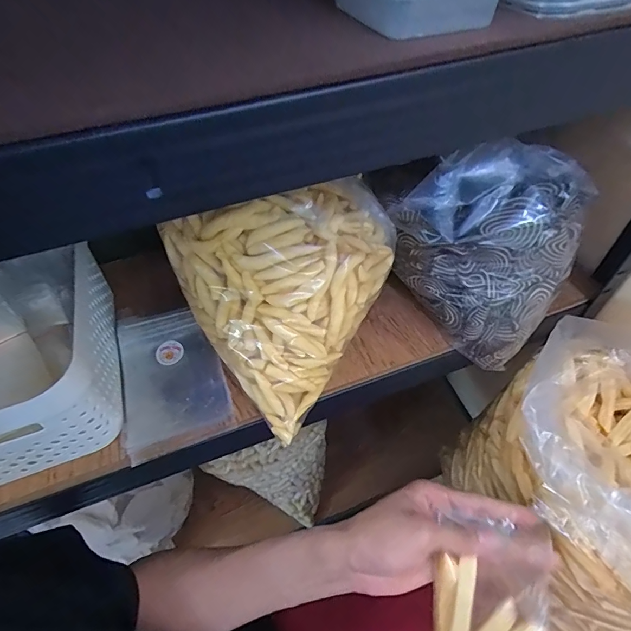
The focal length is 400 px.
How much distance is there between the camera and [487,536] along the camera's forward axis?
1.022 ft

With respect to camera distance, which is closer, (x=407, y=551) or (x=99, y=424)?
(x=407, y=551)

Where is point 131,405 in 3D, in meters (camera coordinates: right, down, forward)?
(-0.187, 0.092, 0.404)

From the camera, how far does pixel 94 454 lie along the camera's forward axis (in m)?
0.384

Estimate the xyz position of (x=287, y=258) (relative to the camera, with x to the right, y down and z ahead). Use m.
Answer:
(-0.024, -0.049, 0.339)

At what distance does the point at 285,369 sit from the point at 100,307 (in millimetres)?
232

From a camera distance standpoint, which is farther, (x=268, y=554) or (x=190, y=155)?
(x=268, y=554)

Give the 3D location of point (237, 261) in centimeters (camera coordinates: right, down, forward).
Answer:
(-6.5, -4.6, 33.3)

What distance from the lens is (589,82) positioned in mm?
359

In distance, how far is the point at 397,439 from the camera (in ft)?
2.952

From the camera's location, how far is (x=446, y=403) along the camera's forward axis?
2.973 ft

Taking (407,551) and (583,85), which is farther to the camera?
(583,85)

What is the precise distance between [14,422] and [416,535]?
31.4 centimetres

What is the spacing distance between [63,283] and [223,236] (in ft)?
0.579

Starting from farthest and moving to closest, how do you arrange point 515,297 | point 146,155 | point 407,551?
point 515,297
point 407,551
point 146,155

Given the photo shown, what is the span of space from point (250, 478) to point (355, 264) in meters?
0.509

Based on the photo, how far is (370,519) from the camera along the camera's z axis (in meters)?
0.318

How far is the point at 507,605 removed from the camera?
299 mm

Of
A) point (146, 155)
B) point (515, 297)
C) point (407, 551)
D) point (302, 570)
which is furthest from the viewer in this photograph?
point (515, 297)

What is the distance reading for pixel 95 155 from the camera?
0.547 feet

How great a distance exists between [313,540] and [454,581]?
117 millimetres

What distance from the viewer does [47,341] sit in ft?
1.223

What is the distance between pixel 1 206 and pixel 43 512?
13.28 inches
